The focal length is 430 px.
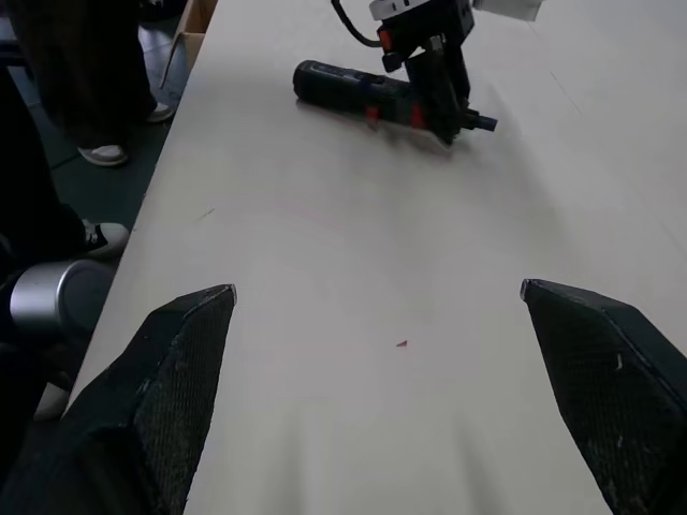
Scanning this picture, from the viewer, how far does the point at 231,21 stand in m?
0.447

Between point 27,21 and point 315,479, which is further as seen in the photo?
point 27,21

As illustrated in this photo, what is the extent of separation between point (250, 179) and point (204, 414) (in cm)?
23.7

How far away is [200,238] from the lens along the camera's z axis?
0.264 metres

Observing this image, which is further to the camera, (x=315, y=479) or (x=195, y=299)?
(x=315, y=479)

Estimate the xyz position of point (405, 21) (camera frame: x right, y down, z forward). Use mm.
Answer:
(47, -166, 295)

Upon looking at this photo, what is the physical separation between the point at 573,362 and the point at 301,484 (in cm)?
14.2

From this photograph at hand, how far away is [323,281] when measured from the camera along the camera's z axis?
249 mm

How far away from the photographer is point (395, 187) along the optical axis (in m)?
0.309

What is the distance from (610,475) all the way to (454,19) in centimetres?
30.0

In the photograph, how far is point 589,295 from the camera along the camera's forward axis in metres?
0.083

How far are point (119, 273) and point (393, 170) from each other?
20.0cm

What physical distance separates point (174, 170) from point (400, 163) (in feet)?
0.548

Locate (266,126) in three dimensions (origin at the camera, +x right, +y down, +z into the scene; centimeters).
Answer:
(-5.8, -10.6, 33.9)

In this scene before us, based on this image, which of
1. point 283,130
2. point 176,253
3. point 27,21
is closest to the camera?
point 176,253

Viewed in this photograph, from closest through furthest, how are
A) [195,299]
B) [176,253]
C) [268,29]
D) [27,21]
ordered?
[195,299], [176,253], [268,29], [27,21]

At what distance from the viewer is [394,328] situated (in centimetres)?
23.4

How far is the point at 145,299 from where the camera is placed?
0.237m

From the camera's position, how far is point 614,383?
6.9cm

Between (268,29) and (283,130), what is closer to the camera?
(283,130)

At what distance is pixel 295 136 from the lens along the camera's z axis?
33.3 cm

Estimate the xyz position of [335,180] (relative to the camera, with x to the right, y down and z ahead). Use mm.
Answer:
(-2, -56, 306)

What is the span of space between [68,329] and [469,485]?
306 millimetres
